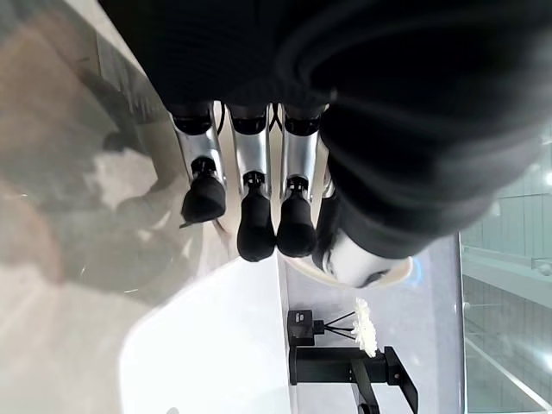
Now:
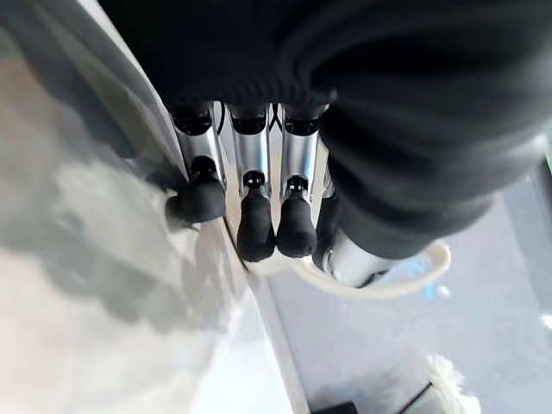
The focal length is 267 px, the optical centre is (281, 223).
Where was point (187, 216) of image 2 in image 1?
on the gripper
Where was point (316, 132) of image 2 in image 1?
on the gripper
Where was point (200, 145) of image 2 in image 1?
on the gripper
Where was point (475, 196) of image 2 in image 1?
on the gripper
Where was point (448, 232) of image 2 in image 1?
on the gripper
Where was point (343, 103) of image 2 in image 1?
on the gripper
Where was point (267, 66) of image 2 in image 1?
on the gripper
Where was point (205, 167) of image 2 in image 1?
on the gripper
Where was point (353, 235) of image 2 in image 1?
on the gripper
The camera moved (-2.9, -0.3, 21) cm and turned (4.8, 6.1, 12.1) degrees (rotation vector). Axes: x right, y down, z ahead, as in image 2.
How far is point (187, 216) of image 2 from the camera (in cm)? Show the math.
Match in image 1: it moves with the camera, so can't triangulate
Estimated depth ≈ 10.9 cm
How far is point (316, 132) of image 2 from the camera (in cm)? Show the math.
Match in image 1: it moves with the camera, so can't triangulate
Estimated depth ≈ 11.1 cm
